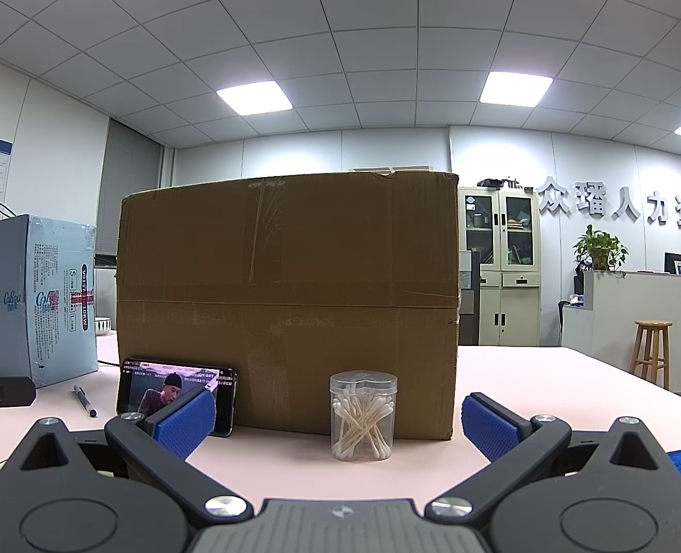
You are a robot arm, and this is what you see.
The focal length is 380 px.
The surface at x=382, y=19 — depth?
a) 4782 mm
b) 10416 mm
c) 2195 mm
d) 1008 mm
c) 2195 mm
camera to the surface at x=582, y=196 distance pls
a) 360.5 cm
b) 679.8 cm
a) 360.5 cm
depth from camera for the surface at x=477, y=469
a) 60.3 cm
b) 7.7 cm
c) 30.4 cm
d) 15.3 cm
c) 30.4 cm
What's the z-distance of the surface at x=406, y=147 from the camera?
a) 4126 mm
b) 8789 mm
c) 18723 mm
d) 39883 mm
a) 4126 mm
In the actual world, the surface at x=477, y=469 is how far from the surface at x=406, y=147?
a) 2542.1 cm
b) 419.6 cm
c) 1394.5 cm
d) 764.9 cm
b) 419.6 cm
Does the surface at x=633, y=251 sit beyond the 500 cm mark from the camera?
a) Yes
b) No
b) No
